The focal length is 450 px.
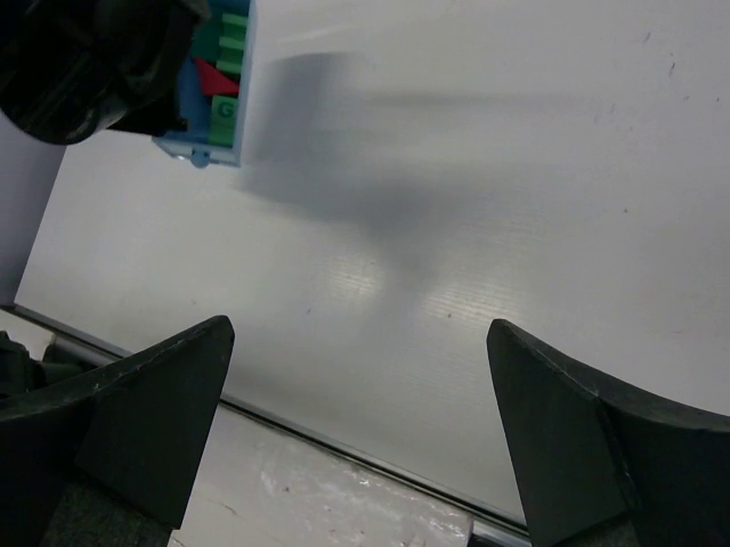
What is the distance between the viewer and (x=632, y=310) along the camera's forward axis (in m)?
0.33

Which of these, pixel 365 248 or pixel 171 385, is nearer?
pixel 171 385

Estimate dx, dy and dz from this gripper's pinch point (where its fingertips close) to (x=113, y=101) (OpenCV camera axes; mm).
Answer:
(-142, -114, 102)

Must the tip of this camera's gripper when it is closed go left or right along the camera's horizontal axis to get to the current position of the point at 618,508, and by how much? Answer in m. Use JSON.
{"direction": "right", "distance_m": 0.044}

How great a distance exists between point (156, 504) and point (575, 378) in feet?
0.32

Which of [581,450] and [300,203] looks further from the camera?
[300,203]

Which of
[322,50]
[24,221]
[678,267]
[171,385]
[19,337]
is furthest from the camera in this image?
[24,221]

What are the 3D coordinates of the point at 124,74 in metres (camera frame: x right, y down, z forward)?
(-0.137, -0.107, 0.243)

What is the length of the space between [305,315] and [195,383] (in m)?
0.33

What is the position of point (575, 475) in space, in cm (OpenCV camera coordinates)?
(3.7, 3.9, 8.3)

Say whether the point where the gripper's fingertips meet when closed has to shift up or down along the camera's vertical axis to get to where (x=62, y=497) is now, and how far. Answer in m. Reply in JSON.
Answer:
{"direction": "down", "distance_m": 0.018}

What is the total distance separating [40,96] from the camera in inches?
9.15

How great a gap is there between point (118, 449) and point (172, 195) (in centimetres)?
55.8

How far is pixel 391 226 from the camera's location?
0.43 meters

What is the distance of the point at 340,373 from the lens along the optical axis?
1.388 feet

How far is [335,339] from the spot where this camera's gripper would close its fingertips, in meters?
0.29

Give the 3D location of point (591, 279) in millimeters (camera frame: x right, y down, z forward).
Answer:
(167, 7, 344)

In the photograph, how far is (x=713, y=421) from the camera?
67 mm

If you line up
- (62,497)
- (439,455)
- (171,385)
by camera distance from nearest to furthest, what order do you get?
(62,497), (171,385), (439,455)

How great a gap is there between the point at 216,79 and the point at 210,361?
39.0 cm

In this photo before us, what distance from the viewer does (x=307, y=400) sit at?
0.43 meters

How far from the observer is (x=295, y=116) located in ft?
1.69

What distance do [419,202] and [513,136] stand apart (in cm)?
10.2

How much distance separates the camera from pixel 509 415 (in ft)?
0.41

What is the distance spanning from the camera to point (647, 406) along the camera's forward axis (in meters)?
0.08

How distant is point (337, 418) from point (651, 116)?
14.50 inches

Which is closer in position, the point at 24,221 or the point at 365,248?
the point at 365,248
